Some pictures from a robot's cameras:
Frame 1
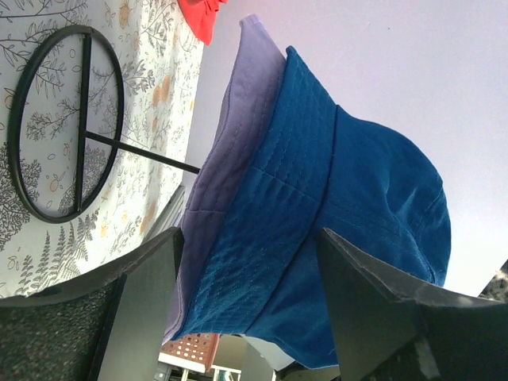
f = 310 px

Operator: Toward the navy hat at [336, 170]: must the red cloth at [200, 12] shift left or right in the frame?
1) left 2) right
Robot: 2
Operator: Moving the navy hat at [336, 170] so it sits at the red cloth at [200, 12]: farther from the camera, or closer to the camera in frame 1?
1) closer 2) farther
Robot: 2
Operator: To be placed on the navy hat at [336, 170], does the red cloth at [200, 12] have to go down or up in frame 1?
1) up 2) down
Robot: 2
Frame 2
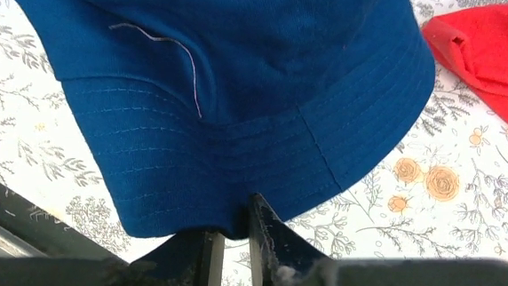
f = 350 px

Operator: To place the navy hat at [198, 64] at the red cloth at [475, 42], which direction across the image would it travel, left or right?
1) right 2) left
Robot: 1
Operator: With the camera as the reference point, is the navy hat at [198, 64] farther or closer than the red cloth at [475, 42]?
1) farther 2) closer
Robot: 2
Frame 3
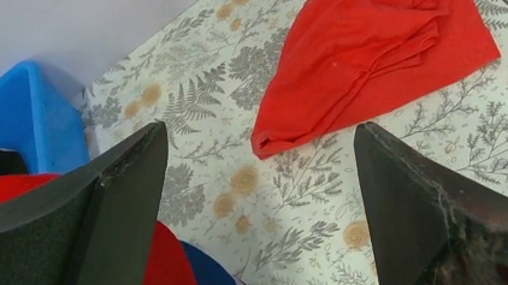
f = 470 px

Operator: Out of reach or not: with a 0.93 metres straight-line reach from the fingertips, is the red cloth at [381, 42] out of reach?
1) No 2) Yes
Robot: 1
